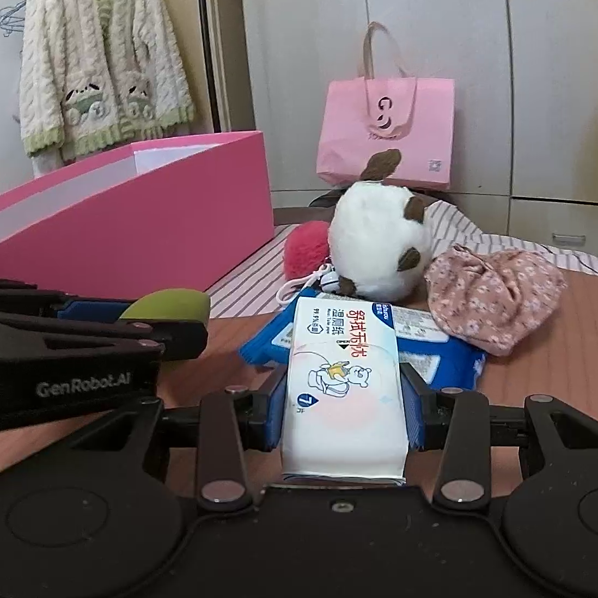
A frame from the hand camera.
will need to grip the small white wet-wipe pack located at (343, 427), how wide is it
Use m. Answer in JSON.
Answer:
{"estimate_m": 0.035}
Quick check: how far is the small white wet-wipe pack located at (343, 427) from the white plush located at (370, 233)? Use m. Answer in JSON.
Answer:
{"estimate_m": 0.159}
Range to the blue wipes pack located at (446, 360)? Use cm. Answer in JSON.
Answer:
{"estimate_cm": 19.9}
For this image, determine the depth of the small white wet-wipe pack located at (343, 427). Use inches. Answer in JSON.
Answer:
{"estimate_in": 4.5}
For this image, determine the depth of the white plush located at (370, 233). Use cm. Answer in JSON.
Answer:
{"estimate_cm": 25.3}
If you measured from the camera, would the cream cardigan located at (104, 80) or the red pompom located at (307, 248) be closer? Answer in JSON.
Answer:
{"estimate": "red pompom"}
